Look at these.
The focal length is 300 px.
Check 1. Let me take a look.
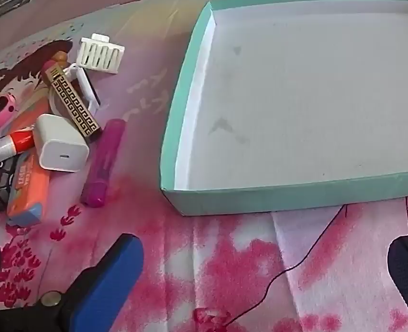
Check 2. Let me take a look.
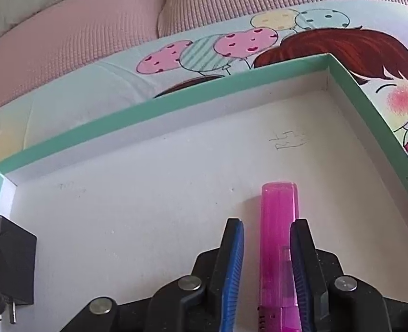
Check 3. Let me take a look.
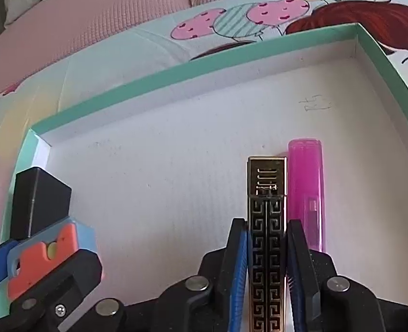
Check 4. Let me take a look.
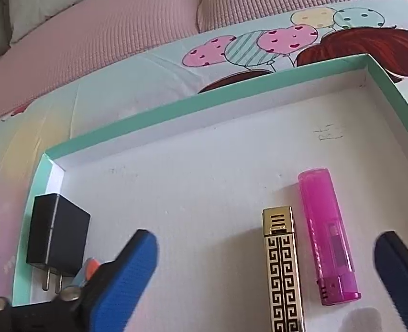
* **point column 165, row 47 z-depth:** 0.351 m
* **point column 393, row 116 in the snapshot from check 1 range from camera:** 0.173 m
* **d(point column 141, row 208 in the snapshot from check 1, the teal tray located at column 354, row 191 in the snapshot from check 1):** 0.129 m
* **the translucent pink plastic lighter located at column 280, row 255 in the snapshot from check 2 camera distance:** 0.134 m
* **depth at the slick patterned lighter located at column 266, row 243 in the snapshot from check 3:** 0.110 m
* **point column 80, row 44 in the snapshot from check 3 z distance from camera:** 0.402 m
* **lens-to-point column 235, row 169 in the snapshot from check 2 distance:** 0.178 m
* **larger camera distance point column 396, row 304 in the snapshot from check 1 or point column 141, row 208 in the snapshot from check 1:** point column 141, row 208 in the snapshot from check 1
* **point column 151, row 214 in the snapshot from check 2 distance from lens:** 0.177 m
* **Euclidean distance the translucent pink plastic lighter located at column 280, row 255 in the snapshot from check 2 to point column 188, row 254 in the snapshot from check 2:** 0.050 m
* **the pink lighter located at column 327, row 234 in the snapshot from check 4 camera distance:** 0.144 m
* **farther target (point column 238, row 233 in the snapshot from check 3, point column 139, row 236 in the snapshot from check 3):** point column 139, row 236 in the snapshot from check 3
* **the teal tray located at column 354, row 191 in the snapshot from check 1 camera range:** 0.136 m
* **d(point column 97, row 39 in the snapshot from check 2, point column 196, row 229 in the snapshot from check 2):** 0.379 m
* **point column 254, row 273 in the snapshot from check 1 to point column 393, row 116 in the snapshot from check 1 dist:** 0.143 m
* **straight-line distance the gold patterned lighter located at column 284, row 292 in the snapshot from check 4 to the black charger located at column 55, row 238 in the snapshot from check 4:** 0.150 m
